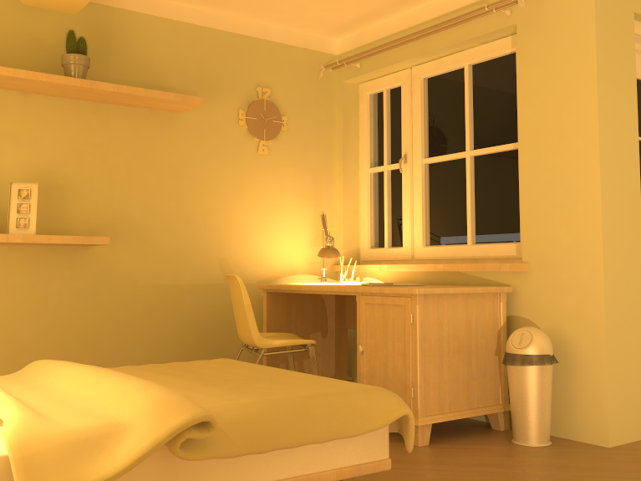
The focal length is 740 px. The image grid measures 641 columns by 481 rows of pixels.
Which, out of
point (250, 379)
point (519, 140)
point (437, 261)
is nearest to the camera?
point (250, 379)

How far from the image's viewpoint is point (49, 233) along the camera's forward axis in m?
3.92

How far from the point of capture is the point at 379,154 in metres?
4.98

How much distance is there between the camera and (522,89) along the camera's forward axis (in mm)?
3836

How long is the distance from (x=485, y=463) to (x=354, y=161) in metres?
2.51

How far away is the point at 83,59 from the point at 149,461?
2537 millimetres

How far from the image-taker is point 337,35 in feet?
16.4

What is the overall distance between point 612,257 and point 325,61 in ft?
7.98

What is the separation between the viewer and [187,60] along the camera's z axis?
4.43 m

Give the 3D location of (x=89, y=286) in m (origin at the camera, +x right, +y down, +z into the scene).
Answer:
(-1.25, 0.25, 4.04)

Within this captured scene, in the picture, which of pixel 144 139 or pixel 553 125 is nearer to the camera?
pixel 553 125

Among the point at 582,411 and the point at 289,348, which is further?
the point at 289,348

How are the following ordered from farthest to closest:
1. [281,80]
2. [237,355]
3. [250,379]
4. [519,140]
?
[281,80], [237,355], [519,140], [250,379]

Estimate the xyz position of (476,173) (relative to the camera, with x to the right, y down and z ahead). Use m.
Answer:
(0.90, -0.39, 4.28)

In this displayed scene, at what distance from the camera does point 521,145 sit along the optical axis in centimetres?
383

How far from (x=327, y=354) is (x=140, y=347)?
1.20 m

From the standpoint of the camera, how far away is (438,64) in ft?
14.8

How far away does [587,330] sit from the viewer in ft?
11.5

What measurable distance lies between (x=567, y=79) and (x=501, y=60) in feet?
2.00

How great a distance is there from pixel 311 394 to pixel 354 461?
10.1 inches

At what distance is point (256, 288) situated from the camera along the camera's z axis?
15.3 ft

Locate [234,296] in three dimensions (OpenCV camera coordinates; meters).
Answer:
(-0.46, 0.30, 4.00)

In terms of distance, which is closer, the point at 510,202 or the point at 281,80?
the point at 510,202
